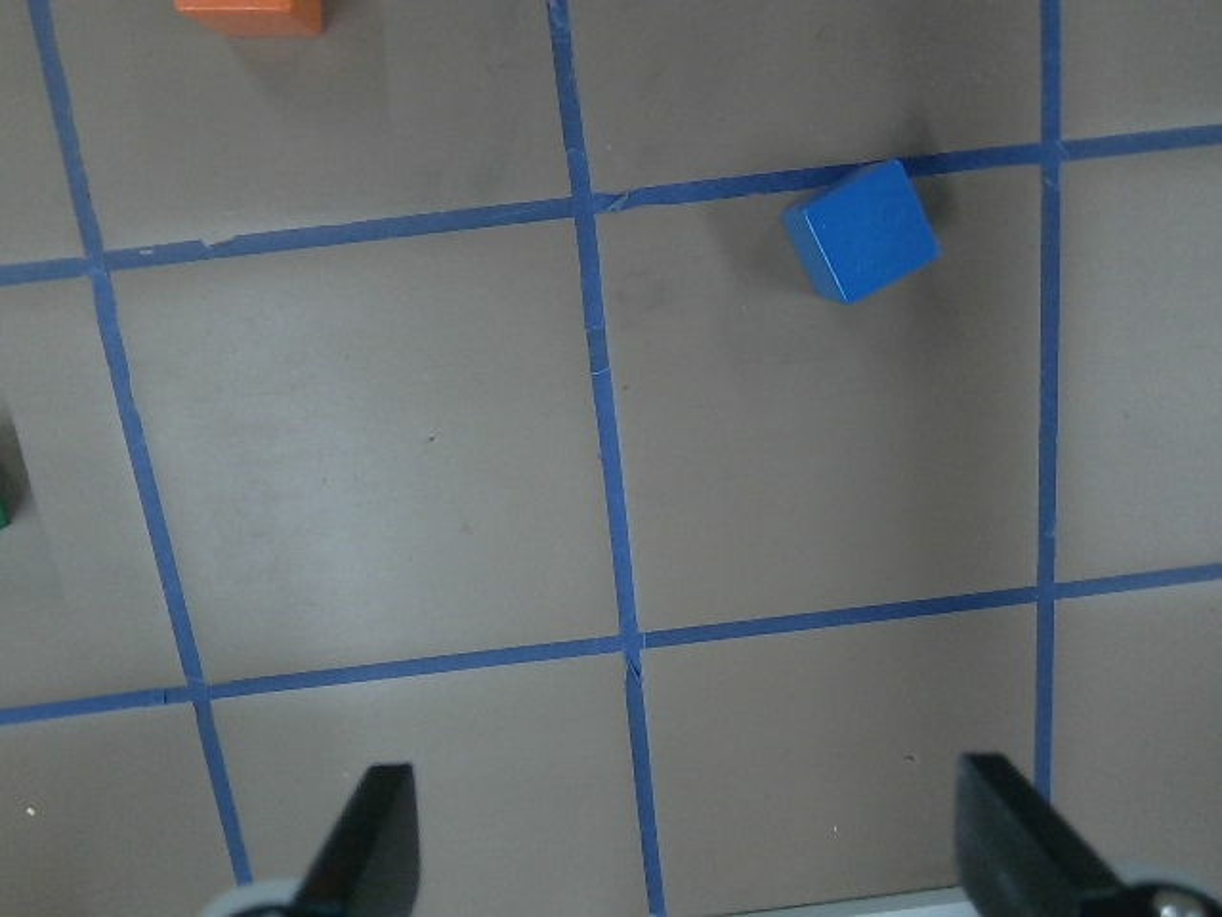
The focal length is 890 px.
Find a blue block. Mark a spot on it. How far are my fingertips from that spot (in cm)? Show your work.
Where the fingertips would meet: pixel (680, 780), depth ≈ 16.0 cm
Blue block: pixel (863, 234), depth ≈ 40.2 cm
Forward = object depth - fingertip depth = 40.2 - 16.0 = 24.2 cm
Right of the fingertips ≈ 10.1 cm
Down from the fingertips ≈ -16.1 cm
Straight-line distance = √(forward² + right² + down²) = √(24.2² + 10.1² + (-16.1)²) = 30.8 cm
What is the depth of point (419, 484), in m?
0.476
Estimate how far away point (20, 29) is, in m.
0.416
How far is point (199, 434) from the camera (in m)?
0.464
